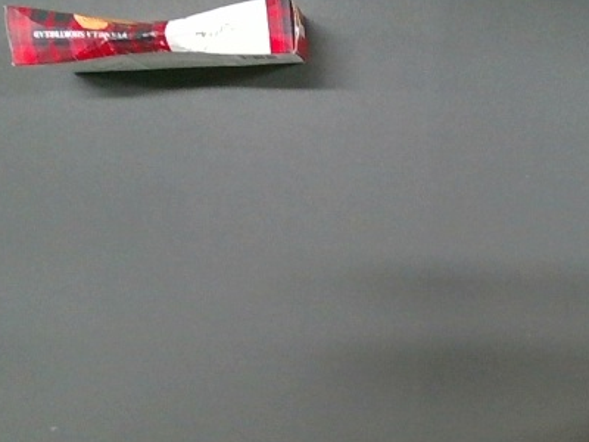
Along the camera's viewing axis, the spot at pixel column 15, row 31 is 44.8 cm out.
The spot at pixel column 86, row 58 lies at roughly 44.6 cm from the camera.
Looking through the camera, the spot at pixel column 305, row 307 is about 56.2 cm away.
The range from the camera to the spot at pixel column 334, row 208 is 54.4 cm.
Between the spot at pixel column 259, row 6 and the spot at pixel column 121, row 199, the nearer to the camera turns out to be the spot at pixel column 259, row 6.
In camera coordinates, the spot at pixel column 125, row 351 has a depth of 58.7 cm.
